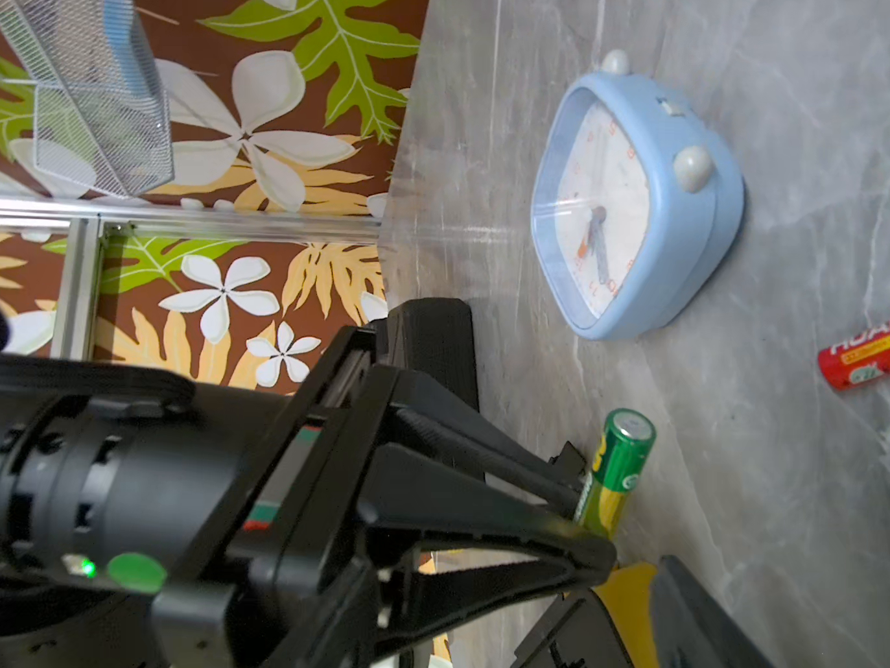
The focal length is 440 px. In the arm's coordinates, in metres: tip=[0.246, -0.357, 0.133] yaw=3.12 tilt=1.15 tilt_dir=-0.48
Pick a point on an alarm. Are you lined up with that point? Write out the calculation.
Alarm: pixel (624, 226)
Going straight down, the gripper lands at: (825, 484)
Offset right in the picture ≈ -0.058 m
Offset up in the picture ≈ 0.088 m
Picture right, in the arm's axes = (cos(yaw), sin(yaw)) = (cos(3.12), sin(3.12)) = (-1.000, 0.022)
Picture up, in the arm's axes = (-sin(yaw), cos(yaw)) = (-0.022, -1.000)
Move = offset right × picture right + offset up × picture up = -0.058 × (-1.000, 0.022) + 0.088 × (-0.022, -1.000) = (0.056, -0.089) m
Goal = tip + move = (0.246, -0.357) + (0.056, -0.089) = (0.302, -0.446) m
Length of the move = √(0.056² + (-0.089)²) = 0.105 m
Lined up (within 0.02 m)? 0.105 ≥ 0.02, so no
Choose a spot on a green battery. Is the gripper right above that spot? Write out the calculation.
Green battery: pixel (628, 437)
Going straight down, the gripper lands at: (825, 484)
Offset right in the picture ≈ -0.006 m
Offset up in the picture ≈ 0.025 m
Picture right, in the arm's axes = (cos(yaw), sin(yaw)) = (cos(3.12), sin(3.12)) = (-1.000, 0.022)
Picture up, in the arm's axes = (-sin(yaw), cos(yaw)) = (-0.022, -1.000)
Move = offset right × picture right + offset up × picture up = -0.006 × (-1.000, 0.022) + 0.025 × (-0.022, -1.000) = (0.005, -0.025) m
Goal = tip + move = (0.246, -0.357) + (0.005, -0.025) = (0.251, -0.382) m
Length of the move = √(0.005² + (-0.025)²) = 0.025 m
Lined up (within 0.02 m)? 0.025 ≥ 0.02, so no
